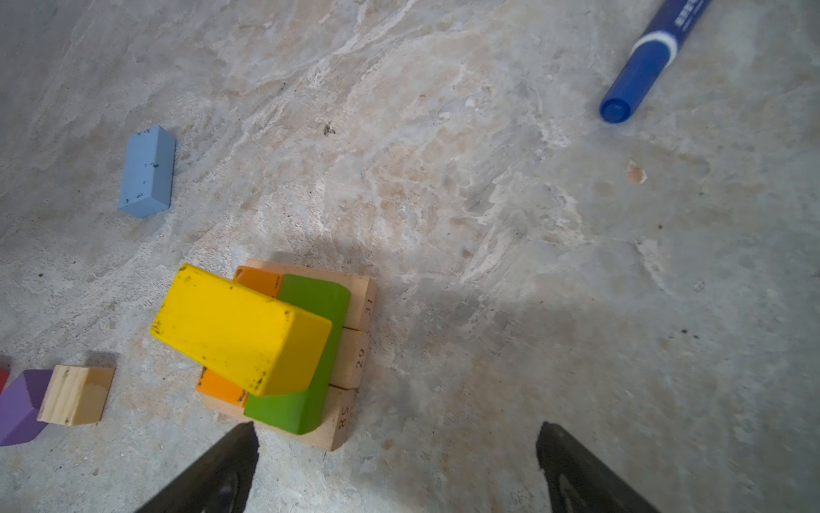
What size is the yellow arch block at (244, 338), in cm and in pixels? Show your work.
True size ≈ 6.3 cm
Endpoints: (162, 306), (316, 367)
Size in pixels = √((316 − 162)² + (367 − 306)²) = 166 px
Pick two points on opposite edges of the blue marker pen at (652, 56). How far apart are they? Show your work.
True size ≈ 1.8 cm
Endpoints: (635, 44), (666, 66)
Size in pixels = √((666 − 635)² + (66 − 44)²) = 38 px
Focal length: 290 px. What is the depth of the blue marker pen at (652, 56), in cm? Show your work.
Depth = focal length × true size ÷ size in pixels = 290 × 1.8 ÷ 38 = 13.7 cm
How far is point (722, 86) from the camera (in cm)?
14.0
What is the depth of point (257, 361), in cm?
9.5
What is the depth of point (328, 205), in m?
0.18
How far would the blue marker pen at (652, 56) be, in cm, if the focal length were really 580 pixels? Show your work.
Depth = focal length × true size ÷ size in pixels = 580 × 1.8 ÷ 38 = 27.5 cm
